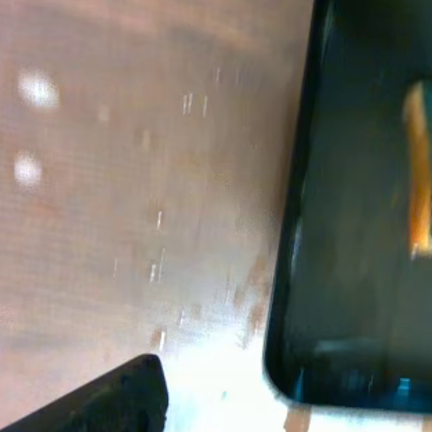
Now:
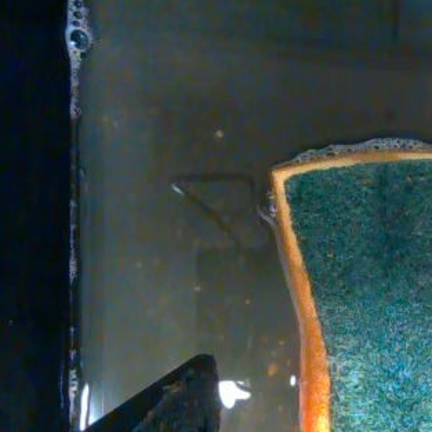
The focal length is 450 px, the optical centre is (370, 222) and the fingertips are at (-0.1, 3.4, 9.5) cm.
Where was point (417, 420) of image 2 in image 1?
out of view
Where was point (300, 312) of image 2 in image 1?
[415, 159]
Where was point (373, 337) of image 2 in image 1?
out of view
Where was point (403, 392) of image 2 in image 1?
out of view
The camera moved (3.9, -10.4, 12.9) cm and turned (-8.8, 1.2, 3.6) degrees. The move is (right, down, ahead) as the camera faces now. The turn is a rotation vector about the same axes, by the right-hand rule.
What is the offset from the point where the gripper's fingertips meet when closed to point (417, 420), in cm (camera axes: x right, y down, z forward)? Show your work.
In image 1: out of view, so can't triangulate
Depth by eye: about 12.0 cm
Right of the camera = (x - centre x) * depth / focal length = (417 - 370) * 12.0 / 450 = 1.3 cm
Down from the camera = (y - centre y) * depth / focal length = (420 - 222) * 12.0 / 450 = 5.3 cm
Offset = (right, down, depth) - fingertips = (1.3, 5.3, 12.0) - (-0.1, 3.4, 9.5) = (1.4, 1.9, 2.5) cm
Is that point where the fingertips would close? no
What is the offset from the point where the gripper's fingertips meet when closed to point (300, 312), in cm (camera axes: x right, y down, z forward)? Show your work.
In image 1: (415, 159)
Lens distortion: small
Without the rotation = (415, 159) rotated by (8.8, -1.2, -3.6) degrees = (400, 84)
Shift in y = 84 - 312 = -228 px
Pixels from centre = 84 - 222 = -138 px
Depth = (focal length * move down - pixels from centre * move ahead) / shift = (450 * (-10.4) - (-138) * 12.9) / (-228) = (-4680 - (-1780.2)) / (-228) = -2899.8 / (-228) = 12.7 cm
Right of the camera = (x - centre x) * depth / focal length = (300 - 370) * 12.7 / 450 = -2.0 cm
Down from the camera = (y - centre y) * depth / focal length = (312 - 222) * 12.7 / 450 = 2.5 cm
Offset = (right, down, depth) - fingertips = (-2.0, 2.5, 12.7) - (-0.1, 3.4, 9.5) = (-1.9, -0.9, 3.2) cm
Is that point where the fingertips would close? no
